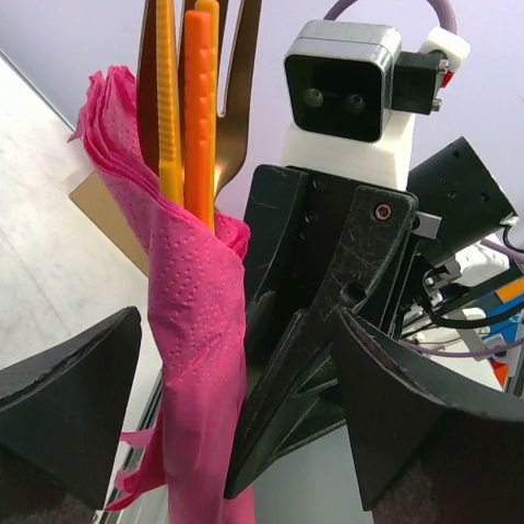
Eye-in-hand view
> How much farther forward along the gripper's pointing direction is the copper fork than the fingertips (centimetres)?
0.9 cm.
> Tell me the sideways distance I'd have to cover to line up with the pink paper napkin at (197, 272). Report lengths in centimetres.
0.6 cm left.
